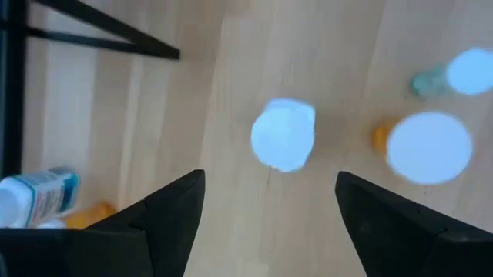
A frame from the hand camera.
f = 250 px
Input: Which of right or left would make the claim 'the white bottle at 38,195 isn't on the gripper's ___' the truth, judging by the camera view?
Output: right
Input: From the camera's view, which side of the white bottle at 38,195 faces away from the white cap at 428,141, left or right, so a sideways reach there won't hit the white cap at 428,141?
Output: left
Input: Would a line sliding down from the top of the photo reach the white bottle at 38,195 before the white cap at 428,141?
Output: no
Input: A horizontal line sweeps up the photo from the bottom edge. Which of the white cap at 428,141 or the white bottle at 38,195 does it touch first?
Output: the white bottle
